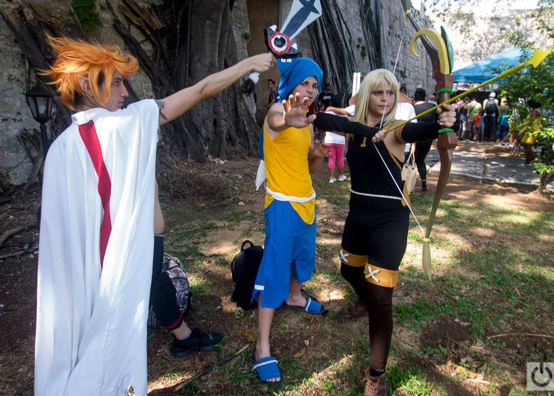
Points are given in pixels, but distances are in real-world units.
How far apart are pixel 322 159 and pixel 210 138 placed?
617cm

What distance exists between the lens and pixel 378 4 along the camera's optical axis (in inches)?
668

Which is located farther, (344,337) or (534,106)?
(534,106)

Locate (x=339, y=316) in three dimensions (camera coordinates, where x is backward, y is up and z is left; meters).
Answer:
(-2.79, -1.00, -0.53)

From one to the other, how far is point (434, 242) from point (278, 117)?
3269 mm

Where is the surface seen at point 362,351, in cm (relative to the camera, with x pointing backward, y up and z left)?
(-243, -113, -63)

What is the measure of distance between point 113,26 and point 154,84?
4.40 ft

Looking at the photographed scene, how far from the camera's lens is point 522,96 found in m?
6.87

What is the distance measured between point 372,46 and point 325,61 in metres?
5.63

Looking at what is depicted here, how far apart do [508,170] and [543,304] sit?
6550 mm

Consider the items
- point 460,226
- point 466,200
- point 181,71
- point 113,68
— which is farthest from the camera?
point 181,71

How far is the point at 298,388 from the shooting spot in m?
2.12

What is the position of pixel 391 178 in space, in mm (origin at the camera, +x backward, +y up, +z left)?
(-2048, 118, -707)

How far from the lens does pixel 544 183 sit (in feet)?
21.2

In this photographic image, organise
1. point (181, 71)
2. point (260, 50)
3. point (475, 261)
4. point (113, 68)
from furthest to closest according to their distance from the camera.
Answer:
point (260, 50), point (181, 71), point (475, 261), point (113, 68)

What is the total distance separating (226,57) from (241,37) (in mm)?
1649

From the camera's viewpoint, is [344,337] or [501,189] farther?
[501,189]

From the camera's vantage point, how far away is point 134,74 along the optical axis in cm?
725

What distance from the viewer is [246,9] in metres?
9.79

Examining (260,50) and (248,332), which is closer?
(248,332)

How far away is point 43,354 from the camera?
4.89ft

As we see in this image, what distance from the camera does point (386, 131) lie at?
1.77 meters

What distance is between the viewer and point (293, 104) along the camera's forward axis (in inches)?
72.1
